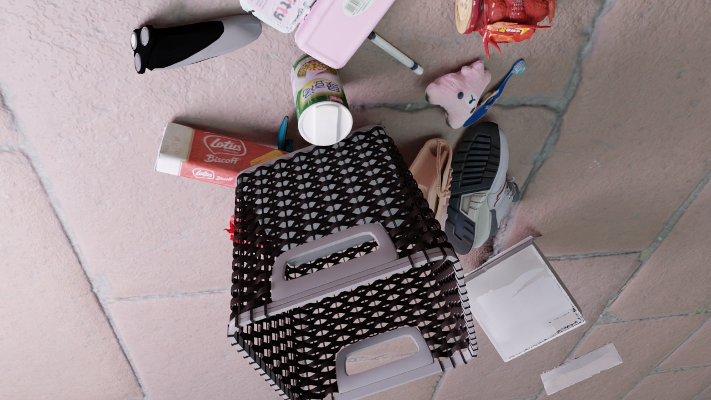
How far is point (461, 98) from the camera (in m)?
0.714
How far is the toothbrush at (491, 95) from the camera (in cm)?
77.8
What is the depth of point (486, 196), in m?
0.835
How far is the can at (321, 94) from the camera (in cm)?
66.3
